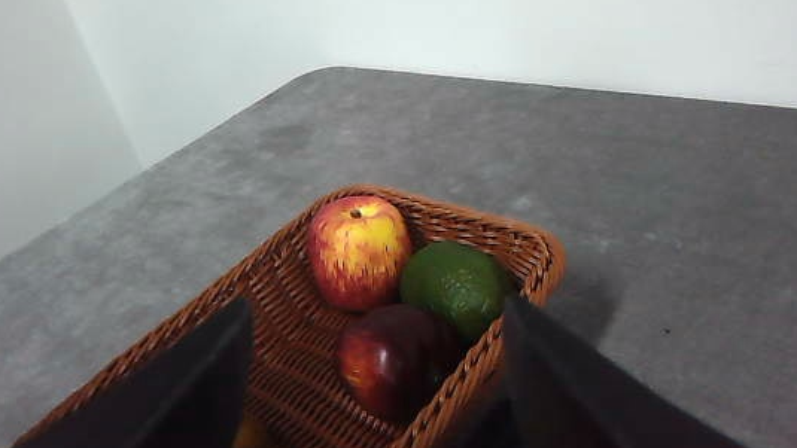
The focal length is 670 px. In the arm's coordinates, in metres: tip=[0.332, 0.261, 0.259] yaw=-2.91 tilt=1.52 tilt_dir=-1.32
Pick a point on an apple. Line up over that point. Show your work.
Apple: at (359, 250)
Spot straight below the gripper: below the picture
Gap right in the picture: about -0.049 m
Gap up in the picture: about 0.259 m
Picture right, in the arm's axes = (cos(yaw), sin(yaw)) = (cos(-2.91), sin(-2.91)) = (-0.973, -0.230)
Picture up, in the arm's axes = (-sin(yaw), cos(yaw)) = (0.230, -0.973)
Move = gap right * picture right + gap up * picture up = -0.049 * (-0.973, -0.230) + 0.259 * (0.230, -0.973) = (0.107, -0.241) m
Goal = tip + move = (0.332, 0.261) + (0.107, -0.241) = (0.439, 0.020) m
Distance to move = sqrt(0.107^2 + (-0.241)^2) = 0.264 m
Lined up to begin with (within 0.02 m)? 0.264 >= 0.02, so no
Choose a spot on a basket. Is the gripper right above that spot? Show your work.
Basket: at (511, 250)
Spot straight below the gripper: below the picture
Gap right in the picture: about 0.042 m
Gap up in the picture: about 0.248 m
Picture right, in the arm's axes = (cos(yaw), sin(yaw)) = (cos(-2.91), sin(-2.91)) = (-0.973, -0.230)
Picture up, in the arm's axes = (-sin(yaw), cos(yaw)) = (0.230, -0.973)
Move = gap right * picture right + gap up * picture up = 0.042 * (-0.973, -0.230) + 0.248 * (0.230, -0.973) = (0.016, -0.251) m
Goal = tip + move = (0.332, 0.261) + (0.016, -0.251) = (0.348, 0.010) m
Distance to move = sqrt(0.016^2 + (-0.251)^2) = 0.252 m
Lined up (within 0.02 m)? 0.252 >= 0.02, so no
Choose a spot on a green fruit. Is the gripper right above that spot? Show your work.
Green fruit: at (455, 285)
Spot straight below the gripper: below the picture
Gap right in the picture: about 0.005 m
Gap up in the picture: about 0.217 m
Picture right, in the arm's axes = (cos(yaw), sin(yaw)) = (cos(-2.91), sin(-2.91)) = (-0.973, -0.230)
Picture up, in the arm's axes = (-sin(yaw), cos(yaw)) = (0.230, -0.973)
Move = gap right * picture right + gap up * picture up = 0.005 * (-0.973, -0.230) + 0.217 * (0.230, -0.973) = (0.045, -0.212) m
Goal = tip + move = (0.332, 0.261) + (0.045, -0.212) = (0.377, 0.049) m
Distance to move = sqrt(0.045^2 + (-0.212)^2) = 0.217 m
Lined up (within 0.02 m)? 0.217 >= 0.02, so no
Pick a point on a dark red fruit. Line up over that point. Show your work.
Dark red fruit: at (392, 357)
Spot straight below the gripper: below the picture
Gap right in the picture: about -0.033 m
Gap up in the picture: about 0.169 m
Picture right, in the arm's axes = (cos(yaw), sin(yaw)) = (cos(-2.91), sin(-2.91)) = (-0.973, -0.230)
Picture up, in the arm's axes = (-sin(yaw), cos(yaw)) = (0.230, -0.973)
Move = gap right * picture right + gap up * picture up = -0.033 * (-0.973, -0.230) + 0.169 * (0.230, -0.973) = (0.071, -0.157) m
Goal = tip + move = (0.332, 0.261) + (0.071, -0.157) = (0.403, 0.104) m
Distance to move = sqrt(0.071^2 + (-0.157)^2) = 0.172 m
Lined up to begin with (within 0.02 m)? 0.172 >= 0.02, so no
